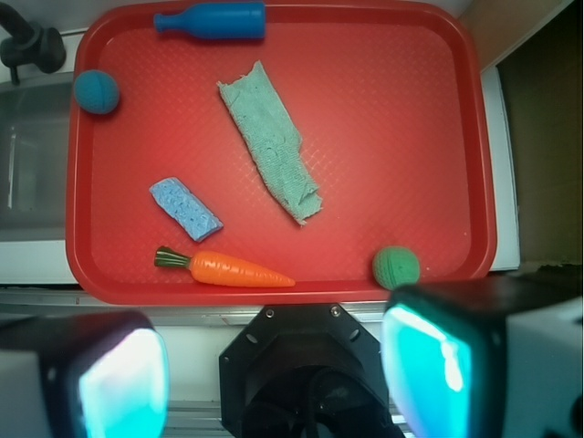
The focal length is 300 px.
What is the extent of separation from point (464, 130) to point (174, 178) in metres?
0.301

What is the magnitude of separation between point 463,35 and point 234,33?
0.251 m

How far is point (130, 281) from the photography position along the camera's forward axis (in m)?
0.287

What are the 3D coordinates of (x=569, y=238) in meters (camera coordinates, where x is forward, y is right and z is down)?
(0.255, 0.275, 0.014)

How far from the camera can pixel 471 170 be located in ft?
0.995

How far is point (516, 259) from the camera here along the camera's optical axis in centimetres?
30.3

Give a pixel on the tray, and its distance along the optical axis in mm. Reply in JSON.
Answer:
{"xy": [410, 137], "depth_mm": 306}

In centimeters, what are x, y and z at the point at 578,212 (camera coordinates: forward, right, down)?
(24.4, 27.3, -1.0)

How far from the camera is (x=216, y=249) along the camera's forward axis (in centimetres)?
29.1

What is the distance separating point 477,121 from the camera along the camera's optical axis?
0.984ft

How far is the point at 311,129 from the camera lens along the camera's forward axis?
0.303 meters

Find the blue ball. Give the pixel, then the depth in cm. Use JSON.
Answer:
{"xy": [98, 91], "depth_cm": 27.2}

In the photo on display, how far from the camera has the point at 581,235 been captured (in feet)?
0.793

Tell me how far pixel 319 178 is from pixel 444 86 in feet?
0.571

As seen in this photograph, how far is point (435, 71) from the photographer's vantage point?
0.314 meters

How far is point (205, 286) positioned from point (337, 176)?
0.167 meters
